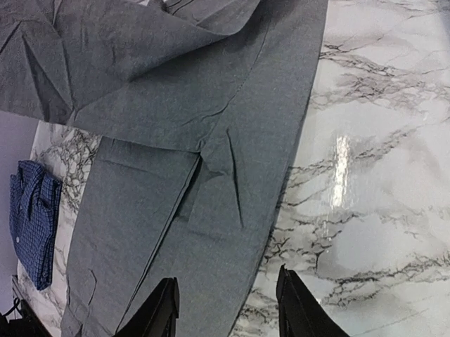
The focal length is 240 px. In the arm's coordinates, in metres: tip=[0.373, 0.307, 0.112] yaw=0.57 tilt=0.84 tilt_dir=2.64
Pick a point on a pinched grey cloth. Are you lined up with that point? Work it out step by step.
Pinched grey cloth: pixel (193, 87)
Going straight down, the gripper lands at: (279, 260)
Gap right in the picture ~ -0.078 m
Gap up in the picture ~ 0.171 m
Picture right, in the arm's axes = (cos(yaw), sin(yaw)) = (cos(0.57), sin(0.57)) = (0.842, 0.540)
Picture up, in the arm's axes = (-sin(yaw), cos(yaw)) = (-0.540, 0.842)
Move = gap right * picture right + gap up * picture up = -0.078 * (0.842, 0.540) + 0.171 * (-0.540, 0.842) = (-0.158, 0.102) m
Goal = tip + move = (0.373, 0.307) + (-0.158, 0.102) = (0.215, 0.409) m
Length of the move = sqrt((-0.158)**2 + 0.102**2) = 0.188 m
Lined up (within 0.02 m)? 0.188 >= 0.02, so no
